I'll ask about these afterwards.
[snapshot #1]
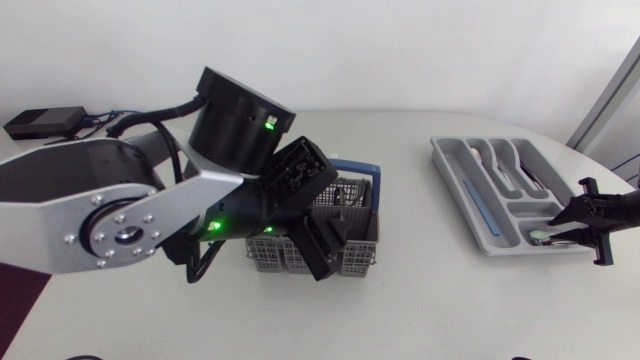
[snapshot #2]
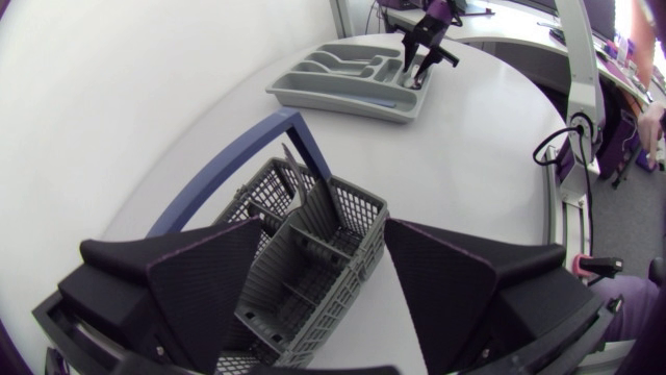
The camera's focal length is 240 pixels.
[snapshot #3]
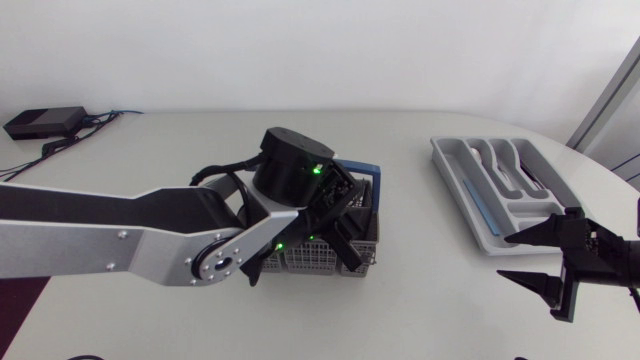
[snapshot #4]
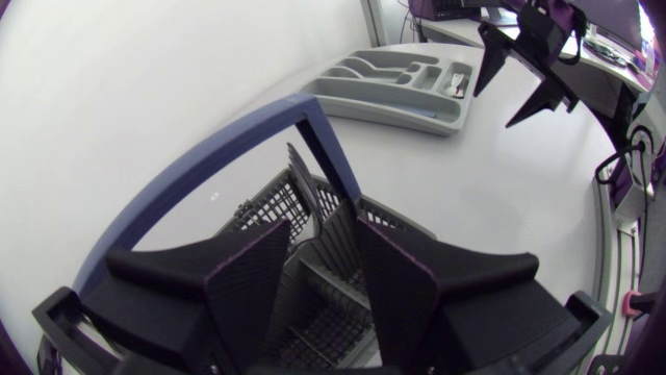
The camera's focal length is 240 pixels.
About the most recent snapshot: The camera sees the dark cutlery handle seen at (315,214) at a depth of 13 cm.
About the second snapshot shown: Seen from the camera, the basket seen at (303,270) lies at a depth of 26 cm.
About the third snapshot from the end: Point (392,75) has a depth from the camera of 53 cm.
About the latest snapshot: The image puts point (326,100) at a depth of 45 cm.
